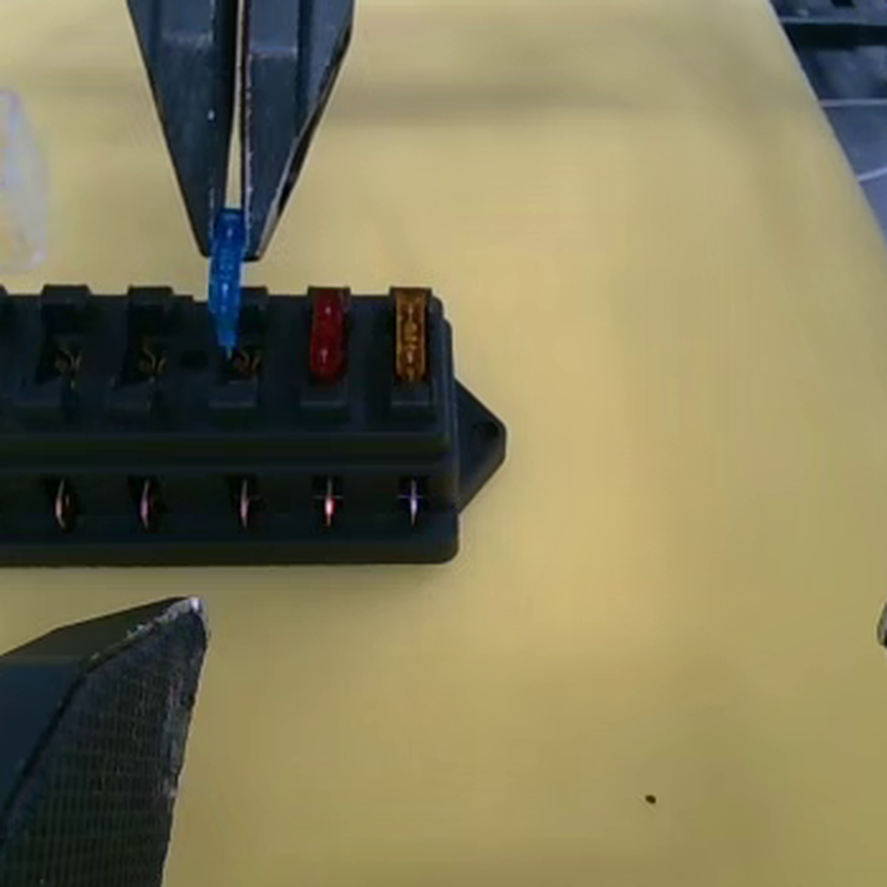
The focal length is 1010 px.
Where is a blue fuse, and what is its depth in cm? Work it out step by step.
Position in the image: (230, 222)
Endpoints: (221, 349), (230, 209)
Span in the image = √((230 − 221)² + (349 − 209)²) = 140 px
True span ≈ 2.1 cm
Distance from the camera = focal length × true span ÷ span in the image = 1010 × 2.1 ÷ 140 = 15.2 cm
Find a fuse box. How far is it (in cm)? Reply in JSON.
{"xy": [92, 433], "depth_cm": 16.6}
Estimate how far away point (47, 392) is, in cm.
16.5
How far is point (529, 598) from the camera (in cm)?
18.6
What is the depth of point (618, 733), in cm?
17.0
